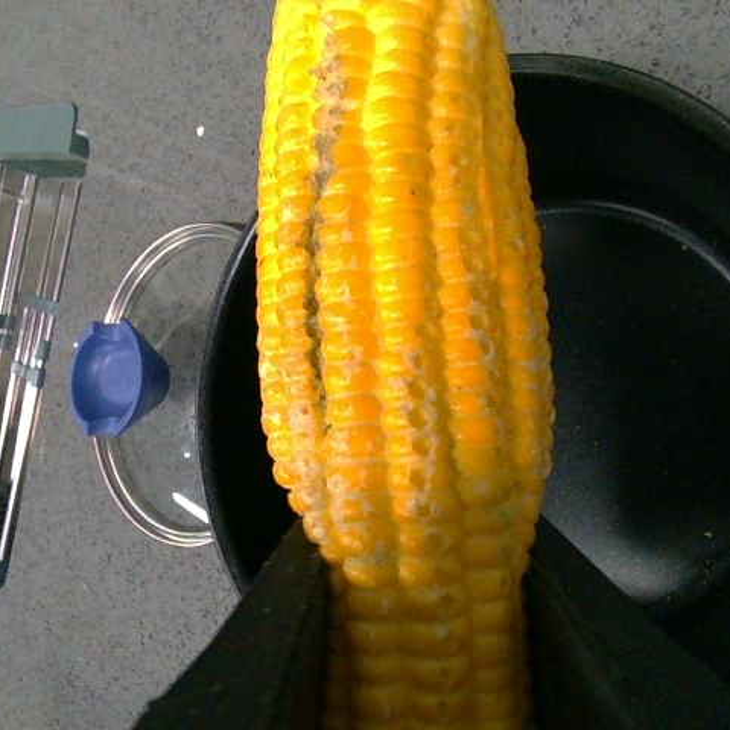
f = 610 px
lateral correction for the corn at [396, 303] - 0.2 cm left
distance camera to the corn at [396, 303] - 7.9 cm
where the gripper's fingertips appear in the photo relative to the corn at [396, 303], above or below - below
